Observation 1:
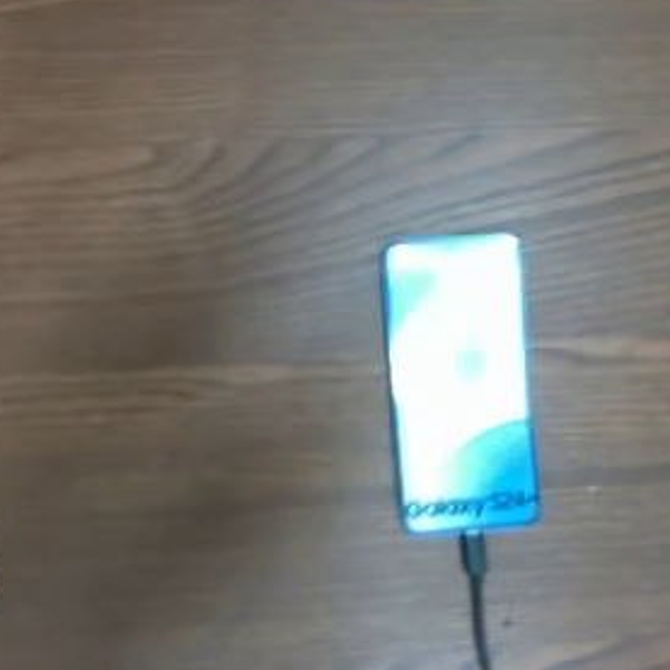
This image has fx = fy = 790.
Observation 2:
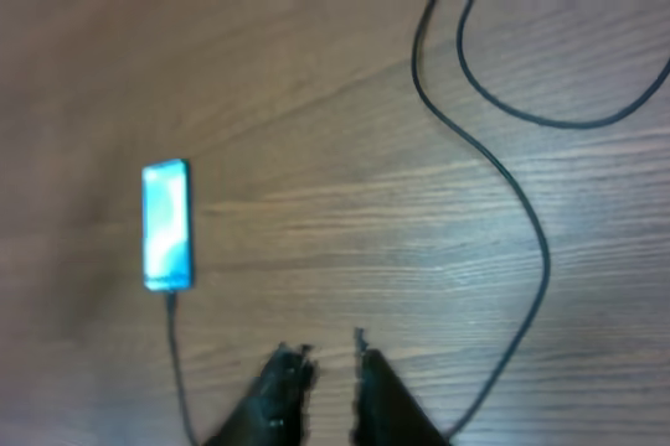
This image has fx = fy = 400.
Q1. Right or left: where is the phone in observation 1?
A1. Right

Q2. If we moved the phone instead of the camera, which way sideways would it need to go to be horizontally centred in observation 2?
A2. Right

